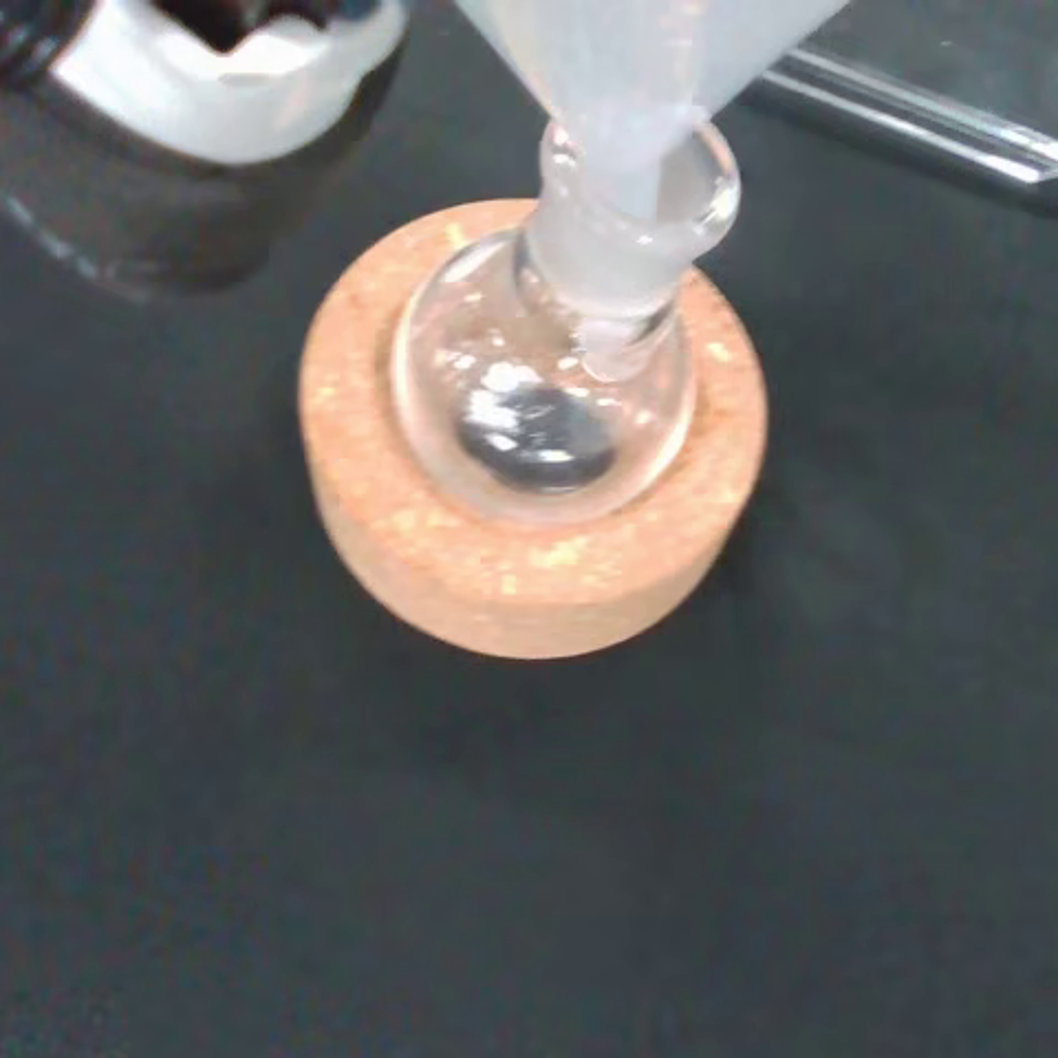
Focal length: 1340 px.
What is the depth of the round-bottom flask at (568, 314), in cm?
21.4
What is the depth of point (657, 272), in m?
0.181
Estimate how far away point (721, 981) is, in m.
0.225
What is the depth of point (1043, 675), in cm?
25.9
